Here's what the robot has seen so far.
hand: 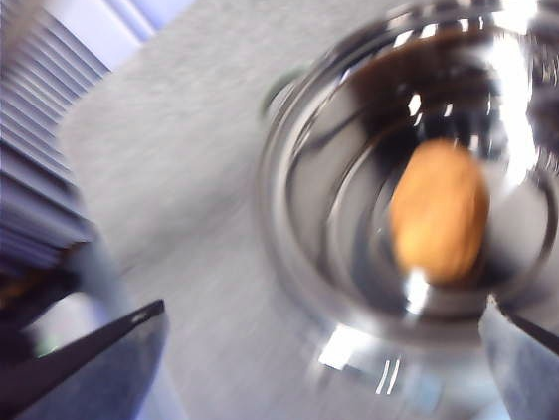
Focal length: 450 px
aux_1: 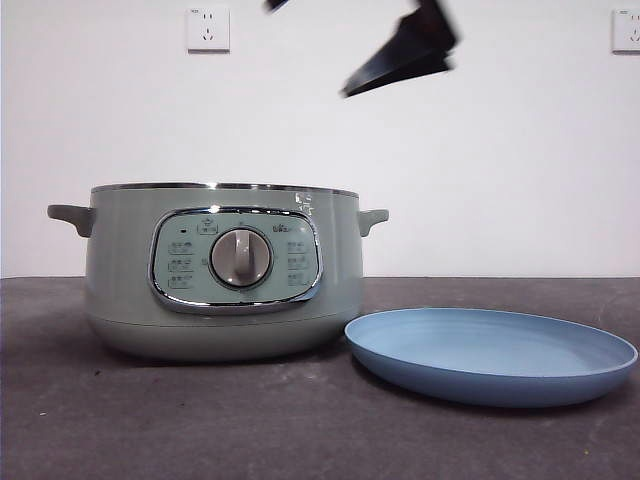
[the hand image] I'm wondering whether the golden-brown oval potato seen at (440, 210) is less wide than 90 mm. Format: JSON {"value": true}
